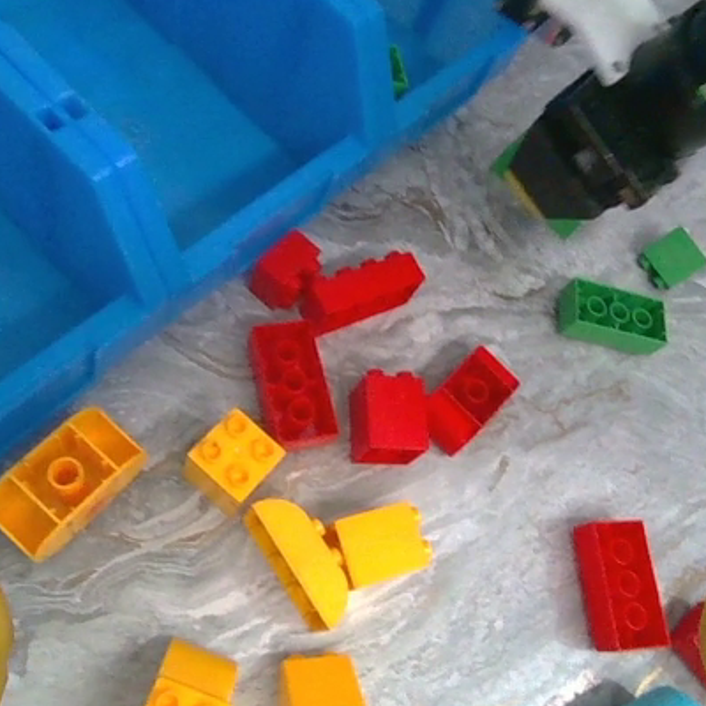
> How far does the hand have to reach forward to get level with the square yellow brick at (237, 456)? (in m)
0.190
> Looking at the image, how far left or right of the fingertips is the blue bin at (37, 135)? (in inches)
4.8 to the left
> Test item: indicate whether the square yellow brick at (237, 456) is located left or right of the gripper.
left
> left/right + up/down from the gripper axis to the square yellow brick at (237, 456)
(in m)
0.050 to the left, 0.102 down
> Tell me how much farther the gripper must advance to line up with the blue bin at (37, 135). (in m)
0.209
